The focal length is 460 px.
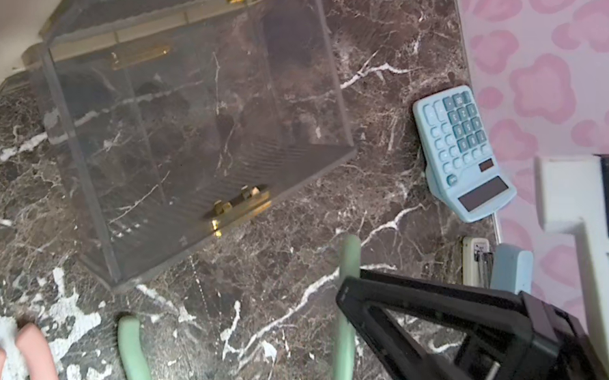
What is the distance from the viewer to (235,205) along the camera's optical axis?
0.278m

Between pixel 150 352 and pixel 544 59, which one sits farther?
pixel 544 59

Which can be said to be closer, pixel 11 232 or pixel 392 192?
pixel 11 232

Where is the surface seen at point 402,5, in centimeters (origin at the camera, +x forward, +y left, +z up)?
(60.5, -11.8, 22.2)

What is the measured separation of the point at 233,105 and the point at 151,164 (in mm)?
101

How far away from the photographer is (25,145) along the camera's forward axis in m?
0.301

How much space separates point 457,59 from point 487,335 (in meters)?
0.518

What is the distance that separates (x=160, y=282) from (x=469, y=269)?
0.433 meters

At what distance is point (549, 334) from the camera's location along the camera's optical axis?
8.93 inches

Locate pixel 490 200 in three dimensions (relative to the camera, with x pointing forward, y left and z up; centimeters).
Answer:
(65.1, -21.7, -0.5)

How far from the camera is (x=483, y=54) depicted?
0.782 meters

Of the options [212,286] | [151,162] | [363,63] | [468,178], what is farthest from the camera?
[468,178]

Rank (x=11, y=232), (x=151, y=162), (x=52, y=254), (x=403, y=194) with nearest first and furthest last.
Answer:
(x=11, y=232) < (x=52, y=254) < (x=151, y=162) < (x=403, y=194)

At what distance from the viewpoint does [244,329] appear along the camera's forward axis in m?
0.442

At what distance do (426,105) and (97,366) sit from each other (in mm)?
464

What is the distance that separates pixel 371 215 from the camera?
0.562 m

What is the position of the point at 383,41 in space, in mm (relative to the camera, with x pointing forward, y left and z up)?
(579, -90, 171)

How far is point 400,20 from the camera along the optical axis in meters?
0.602

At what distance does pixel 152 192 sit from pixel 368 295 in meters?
0.198

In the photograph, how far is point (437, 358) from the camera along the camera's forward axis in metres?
0.105

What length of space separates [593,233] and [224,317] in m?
0.293

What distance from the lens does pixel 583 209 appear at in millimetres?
219

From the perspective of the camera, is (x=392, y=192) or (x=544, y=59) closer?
(x=392, y=192)
